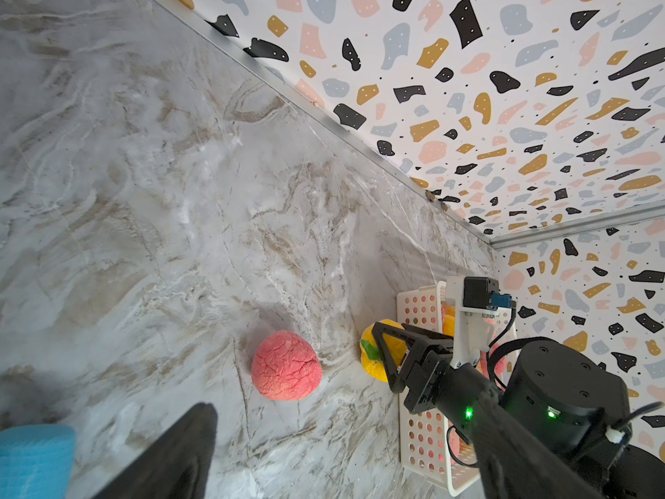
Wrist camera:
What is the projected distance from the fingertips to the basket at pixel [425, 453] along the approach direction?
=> 0.162 m.
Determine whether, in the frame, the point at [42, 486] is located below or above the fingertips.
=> Below.
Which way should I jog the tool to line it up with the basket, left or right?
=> Right.
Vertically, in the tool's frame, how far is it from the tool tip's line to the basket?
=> Down by 0.300 m.
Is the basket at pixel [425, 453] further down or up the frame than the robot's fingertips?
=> Down.
